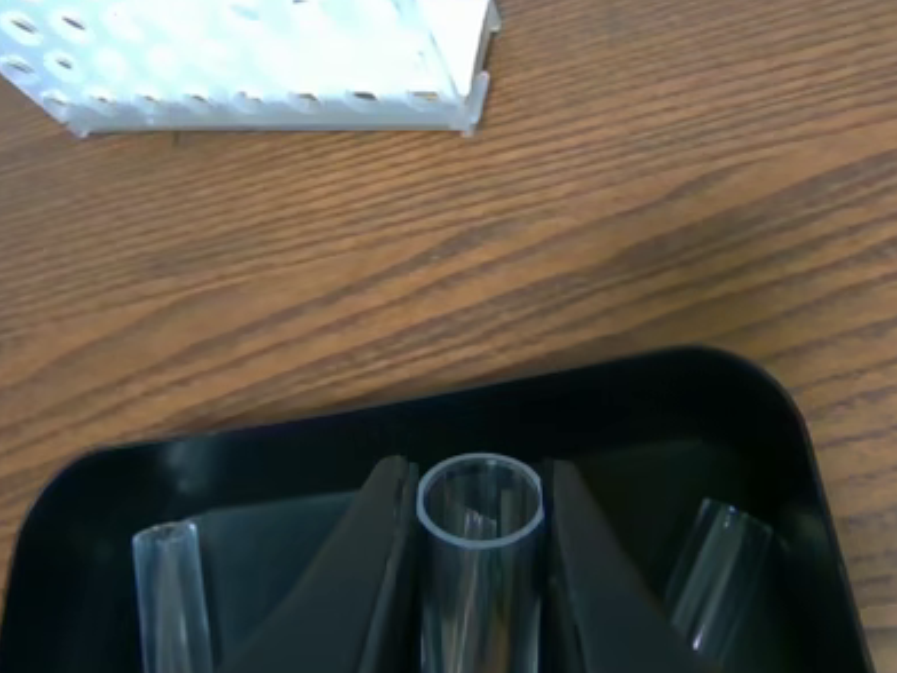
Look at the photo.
Exercise: find the lateral displacement from the fingertips to the black plastic tray near 781,454.
a) right: 6.5 cm
b) left: 6.5 cm
a
